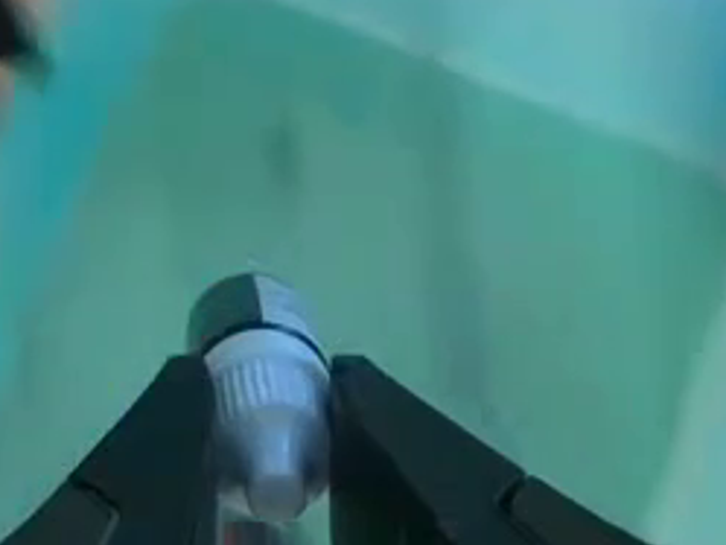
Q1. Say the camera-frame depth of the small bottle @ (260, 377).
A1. About 10.5cm.

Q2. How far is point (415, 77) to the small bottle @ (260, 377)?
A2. About 17.9cm.

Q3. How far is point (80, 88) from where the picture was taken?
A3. About 25.1cm.

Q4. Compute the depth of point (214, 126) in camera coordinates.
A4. About 25.6cm.

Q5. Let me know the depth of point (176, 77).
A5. About 25.7cm.

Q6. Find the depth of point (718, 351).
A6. About 26.8cm.

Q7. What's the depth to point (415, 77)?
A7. About 26.9cm.

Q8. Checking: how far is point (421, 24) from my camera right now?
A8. About 26.8cm.

